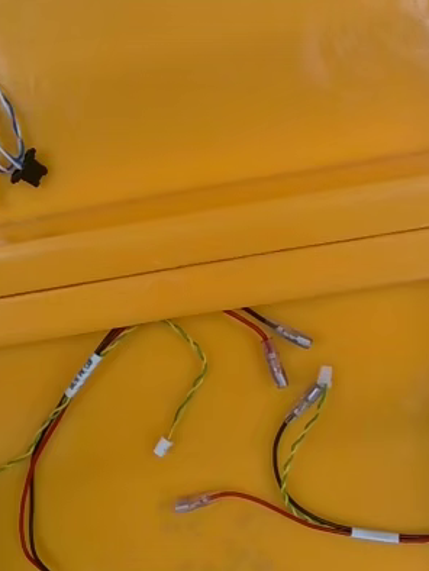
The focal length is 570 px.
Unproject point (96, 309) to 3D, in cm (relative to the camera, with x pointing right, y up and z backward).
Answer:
(-3.6, -0.7, -17.4)

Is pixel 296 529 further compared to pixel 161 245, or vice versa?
pixel 296 529

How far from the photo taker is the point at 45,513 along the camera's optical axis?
0.839 ft

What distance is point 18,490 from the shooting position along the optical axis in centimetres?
25.3

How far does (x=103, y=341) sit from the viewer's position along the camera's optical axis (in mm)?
235

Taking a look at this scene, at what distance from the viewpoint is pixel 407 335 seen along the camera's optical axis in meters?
0.244

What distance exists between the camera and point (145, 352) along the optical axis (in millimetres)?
242

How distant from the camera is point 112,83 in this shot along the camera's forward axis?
0.728 feet

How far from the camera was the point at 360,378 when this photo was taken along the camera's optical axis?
24.7 cm

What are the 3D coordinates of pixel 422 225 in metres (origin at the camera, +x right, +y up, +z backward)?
(0.060, 0.017, -0.171)

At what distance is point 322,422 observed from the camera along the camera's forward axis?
0.821 feet

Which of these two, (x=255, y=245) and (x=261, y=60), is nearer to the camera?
(x=255, y=245)

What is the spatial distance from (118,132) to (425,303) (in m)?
0.142

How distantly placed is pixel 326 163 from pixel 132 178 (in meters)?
0.076

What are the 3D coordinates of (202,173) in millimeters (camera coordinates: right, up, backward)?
(-5, 43, -230)

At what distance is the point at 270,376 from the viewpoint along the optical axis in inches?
9.68

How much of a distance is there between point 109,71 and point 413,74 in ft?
0.372

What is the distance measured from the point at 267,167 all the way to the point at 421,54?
2.69 inches

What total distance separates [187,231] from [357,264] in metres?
0.051

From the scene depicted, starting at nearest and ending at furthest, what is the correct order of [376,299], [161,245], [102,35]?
1. [161,245]
2. [102,35]
3. [376,299]

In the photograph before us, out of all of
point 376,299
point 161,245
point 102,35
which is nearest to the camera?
point 161,245

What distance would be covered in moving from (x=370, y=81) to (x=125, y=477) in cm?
19.3

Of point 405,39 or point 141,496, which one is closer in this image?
point 405,39
